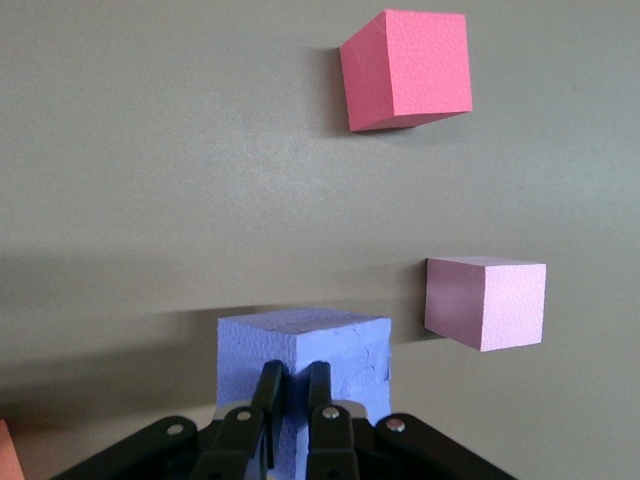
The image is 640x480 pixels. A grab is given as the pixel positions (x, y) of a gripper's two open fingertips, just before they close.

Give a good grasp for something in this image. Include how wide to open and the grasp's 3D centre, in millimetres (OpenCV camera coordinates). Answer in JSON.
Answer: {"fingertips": [[466, 348], [497, 245]], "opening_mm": 83, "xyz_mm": [123, 43, 297]}

